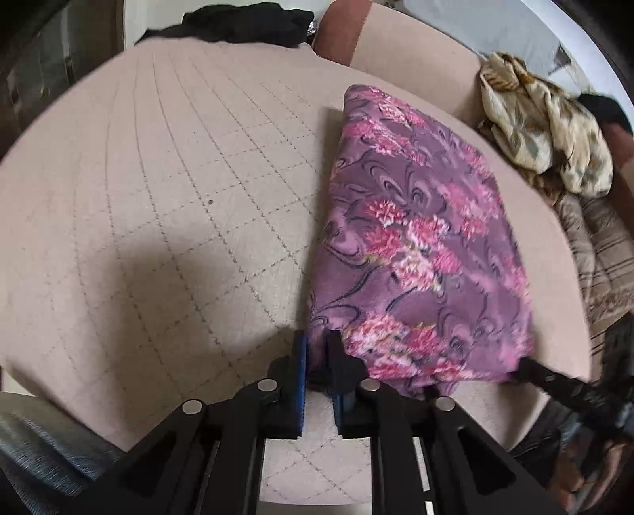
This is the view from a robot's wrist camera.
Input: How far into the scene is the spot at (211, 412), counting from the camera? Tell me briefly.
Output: The spot at (211, 412) has a depth from the camera of 65 millimetres.
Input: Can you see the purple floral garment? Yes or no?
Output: Yes.
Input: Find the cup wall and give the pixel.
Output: I can't spot any cup wall.
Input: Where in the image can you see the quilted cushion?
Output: (159, 198)
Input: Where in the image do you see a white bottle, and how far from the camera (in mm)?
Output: I don't see the white bottle anywhere in the frame.
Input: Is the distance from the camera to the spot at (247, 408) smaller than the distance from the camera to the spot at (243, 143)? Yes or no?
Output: Yes.
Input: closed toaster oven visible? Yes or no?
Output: No.
